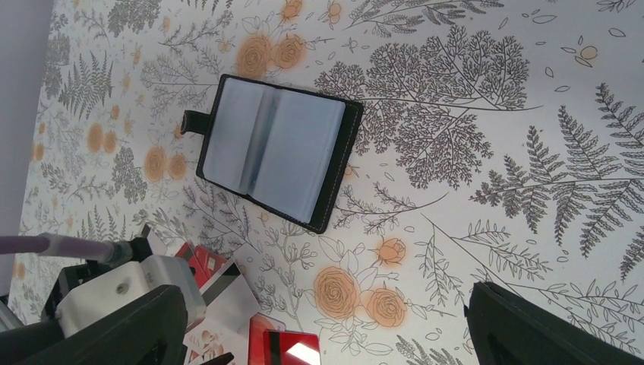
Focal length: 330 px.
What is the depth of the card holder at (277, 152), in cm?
28.2
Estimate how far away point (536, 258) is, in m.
0.18
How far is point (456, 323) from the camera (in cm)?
20.5
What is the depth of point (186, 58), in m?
0.35
